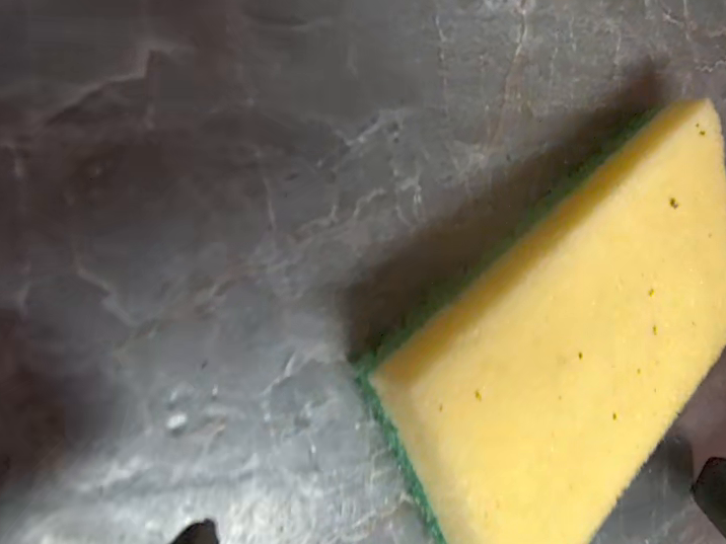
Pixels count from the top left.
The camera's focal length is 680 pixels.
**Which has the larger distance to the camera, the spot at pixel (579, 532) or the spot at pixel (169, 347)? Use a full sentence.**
Between the spot at pixel (579, 532) and the spot at pixel (169, 347), the object deeper in the scene is the spot at pixel (579, 532).

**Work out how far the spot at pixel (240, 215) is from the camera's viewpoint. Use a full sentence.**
The distance between the camera and the spot at pixel (240, 215) comes out to 0.127 metres.

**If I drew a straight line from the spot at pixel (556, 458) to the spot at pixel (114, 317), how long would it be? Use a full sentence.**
The Euclidean distance from the spot at pixel (556, 458) to the spot at pixel (114, 317) measures 0.096 metres.

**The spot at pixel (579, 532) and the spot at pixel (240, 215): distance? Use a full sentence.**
The distance of the spot at pixel (579, 532) from the spot at pixel (240, 215) is about 0.107 metres.

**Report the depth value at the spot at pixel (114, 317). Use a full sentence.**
The depth of the spot at pixel (114, 317) is 0.120 metres.

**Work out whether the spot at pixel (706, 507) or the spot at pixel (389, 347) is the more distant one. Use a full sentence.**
Seen from the camera, of the spot at pixel (706, 507) and the spot at pixel (389, 347) the further one is the spot at pixel (706, 507).

